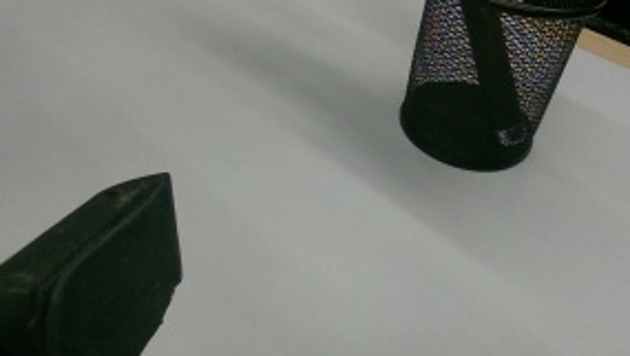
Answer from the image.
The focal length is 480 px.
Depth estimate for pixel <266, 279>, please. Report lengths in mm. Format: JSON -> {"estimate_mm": 209}
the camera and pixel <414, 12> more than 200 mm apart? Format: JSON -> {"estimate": true}
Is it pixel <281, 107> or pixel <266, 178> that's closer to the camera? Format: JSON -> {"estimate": "pixel <266, 178>"}
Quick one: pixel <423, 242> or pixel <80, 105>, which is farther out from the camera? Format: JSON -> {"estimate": "pixel <80, 105>"}
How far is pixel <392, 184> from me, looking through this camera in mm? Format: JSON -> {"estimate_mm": 253}
